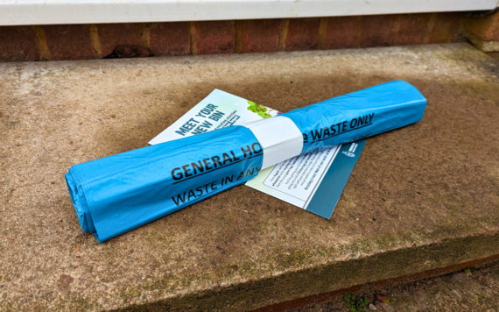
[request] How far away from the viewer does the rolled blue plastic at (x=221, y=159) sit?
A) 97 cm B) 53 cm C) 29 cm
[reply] B) 53 cm
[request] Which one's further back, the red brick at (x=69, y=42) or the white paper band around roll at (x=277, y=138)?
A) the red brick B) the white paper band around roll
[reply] A) the red brick
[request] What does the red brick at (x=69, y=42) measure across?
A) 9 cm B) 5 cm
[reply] A) 9 cm
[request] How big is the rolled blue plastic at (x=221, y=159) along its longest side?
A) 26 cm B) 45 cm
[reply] B) 45 cm
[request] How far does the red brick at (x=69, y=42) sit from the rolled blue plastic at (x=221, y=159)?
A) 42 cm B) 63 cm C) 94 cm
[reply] A) 42 cm
